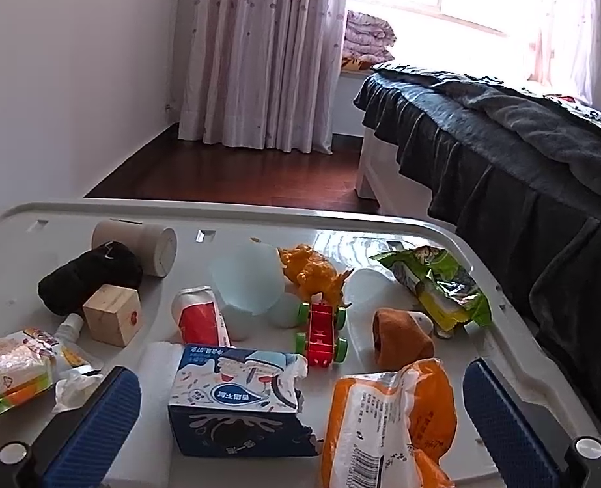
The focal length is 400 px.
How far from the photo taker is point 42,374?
20.2cm

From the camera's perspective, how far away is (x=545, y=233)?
1.298 ft

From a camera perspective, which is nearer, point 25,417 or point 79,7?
point 25,417

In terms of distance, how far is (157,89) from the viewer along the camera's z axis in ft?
5.743

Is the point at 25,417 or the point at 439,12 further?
the point at 439,12

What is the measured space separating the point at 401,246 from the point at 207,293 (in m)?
0.267

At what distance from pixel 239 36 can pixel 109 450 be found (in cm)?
204.1

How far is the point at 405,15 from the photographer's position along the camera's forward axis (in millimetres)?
2107

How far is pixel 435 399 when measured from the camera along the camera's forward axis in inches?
8.25

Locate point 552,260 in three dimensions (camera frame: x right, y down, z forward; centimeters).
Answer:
(25.9, 1.5, 35.5)

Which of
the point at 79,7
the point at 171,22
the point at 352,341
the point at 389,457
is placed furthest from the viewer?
the point at 171,22

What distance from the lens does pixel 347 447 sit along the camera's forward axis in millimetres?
195

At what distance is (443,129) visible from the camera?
706mm

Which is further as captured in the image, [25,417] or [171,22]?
[171,22]

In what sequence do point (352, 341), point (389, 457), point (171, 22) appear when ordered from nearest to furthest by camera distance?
point (389, 457), point (352, 341), point (171, 22)

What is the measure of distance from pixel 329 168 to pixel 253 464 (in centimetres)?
181.1

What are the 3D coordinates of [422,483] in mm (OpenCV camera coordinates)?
(58, 114, 161)

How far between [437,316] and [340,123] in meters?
2.000

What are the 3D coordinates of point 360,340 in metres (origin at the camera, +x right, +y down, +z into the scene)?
(0.051, 0.082, 0.332)

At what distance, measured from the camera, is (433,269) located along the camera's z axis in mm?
373

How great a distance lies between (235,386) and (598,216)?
1.196 ft

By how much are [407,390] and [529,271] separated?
0.966ft

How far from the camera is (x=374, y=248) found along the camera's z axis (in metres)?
0.477
